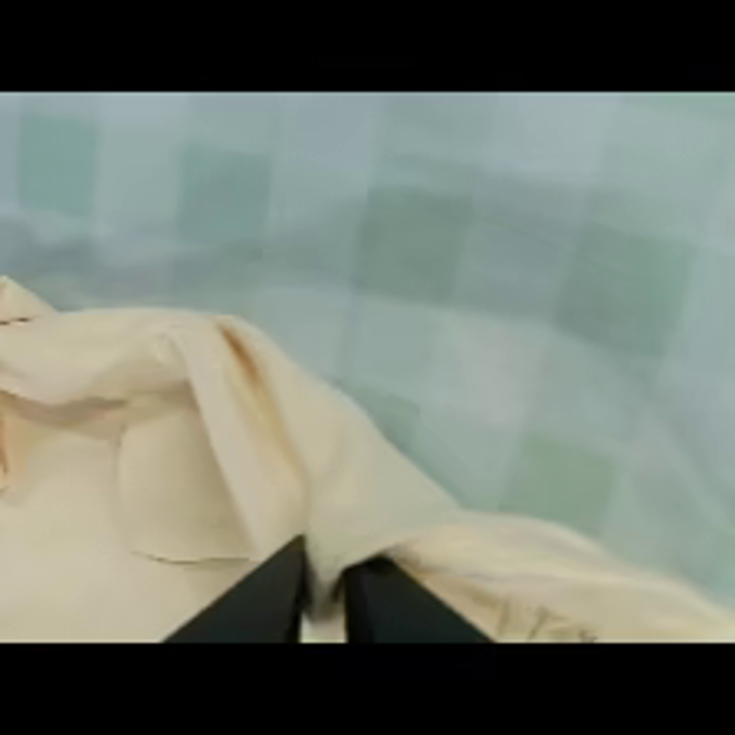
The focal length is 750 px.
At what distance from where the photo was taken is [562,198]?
26.6 cm

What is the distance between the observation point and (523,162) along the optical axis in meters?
0.267

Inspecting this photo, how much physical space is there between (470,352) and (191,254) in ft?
0.405

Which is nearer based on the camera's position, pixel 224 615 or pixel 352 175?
pixel 224 615

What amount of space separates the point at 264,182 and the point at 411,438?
0.391 ft

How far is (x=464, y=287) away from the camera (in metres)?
0.286

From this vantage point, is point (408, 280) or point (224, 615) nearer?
point (224, 615)

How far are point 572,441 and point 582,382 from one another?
24mm

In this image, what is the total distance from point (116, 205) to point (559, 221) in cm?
18.2

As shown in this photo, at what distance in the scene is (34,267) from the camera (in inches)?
13.57

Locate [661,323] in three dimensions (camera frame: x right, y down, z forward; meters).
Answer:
(0.122, -0.030, 0.268)

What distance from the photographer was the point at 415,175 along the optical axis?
0.917 ft

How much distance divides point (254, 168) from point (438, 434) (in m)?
0.129

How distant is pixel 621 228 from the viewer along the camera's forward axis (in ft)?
0.863

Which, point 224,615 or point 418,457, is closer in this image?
point 224,615

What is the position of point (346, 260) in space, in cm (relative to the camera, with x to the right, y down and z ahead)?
(1.1, -5.8, 29.7)

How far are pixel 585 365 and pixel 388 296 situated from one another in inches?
3.10

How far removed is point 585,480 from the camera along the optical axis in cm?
29.3

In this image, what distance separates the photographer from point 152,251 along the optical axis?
0.323m

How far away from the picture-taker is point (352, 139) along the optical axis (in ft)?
0.929

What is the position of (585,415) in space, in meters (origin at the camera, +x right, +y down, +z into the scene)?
(0.101, 0.002, 0.286)
